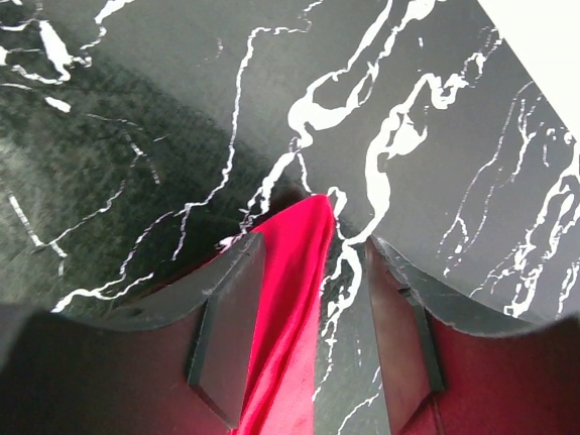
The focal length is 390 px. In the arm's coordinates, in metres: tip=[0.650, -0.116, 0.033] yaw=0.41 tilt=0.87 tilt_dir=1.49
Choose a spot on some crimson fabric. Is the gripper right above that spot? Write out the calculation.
Crimson fabric: pixel (277, 407)
Spot straight below the gripper: (308, 245)
Error right in the picture ~ -0.010 m
Error up in the picture ~ -0.069 m
Picture right, in the arm's axes = (cos(yaw), sin(yaw)) = (cos(0.41), sin(0.41)) = (0.917, 0.399)
Picture up, in the arm's axes = (-sin(yaw), cos(yaw)) = (-0.399, 0.917)
Move = error right * picture right + error up * picture up = -0.010 * (0.917, 0.399) + (-0.069) * (-0.399, 0.917) = (0.018, -0.067) m
Goal = tip + move = (0.650, -0.116) + (0.018, -0.067) = (0.668, -0.183) m
Length of the move = sqrt(0.018**2 + (-0.067)**2) = 0.069 m
Lined up (within 0.02 m)? 0.069 >= 0.02, so no
